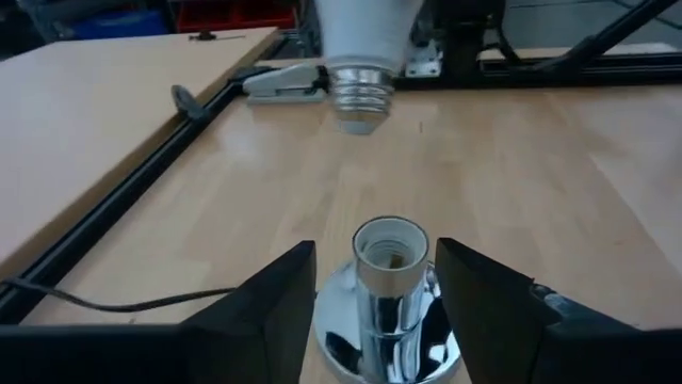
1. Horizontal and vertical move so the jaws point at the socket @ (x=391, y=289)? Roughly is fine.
right: 1 inch and down: 2 inches
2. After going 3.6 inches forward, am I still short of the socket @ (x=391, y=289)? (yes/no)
no
